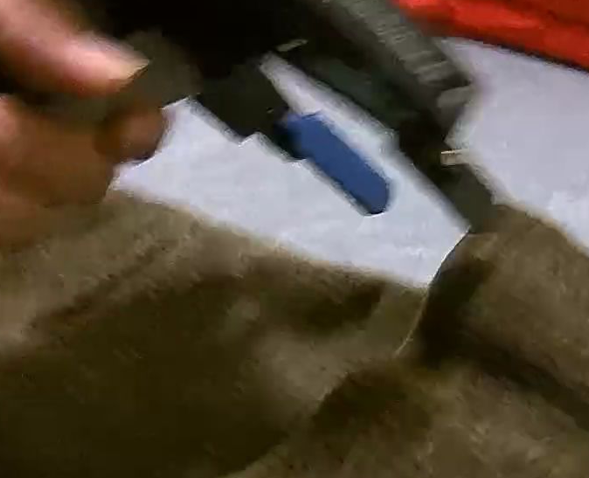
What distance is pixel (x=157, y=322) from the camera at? 10.9 inches
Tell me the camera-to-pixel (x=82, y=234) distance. 13.2 inches
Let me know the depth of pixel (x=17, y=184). 6.4 inches
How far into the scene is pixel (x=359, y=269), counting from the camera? 12.1 inches
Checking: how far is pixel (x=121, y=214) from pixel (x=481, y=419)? 8.7 inches
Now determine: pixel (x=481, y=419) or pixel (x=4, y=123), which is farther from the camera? Pixel (x=481, y=419)
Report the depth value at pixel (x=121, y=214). 13.8 inches
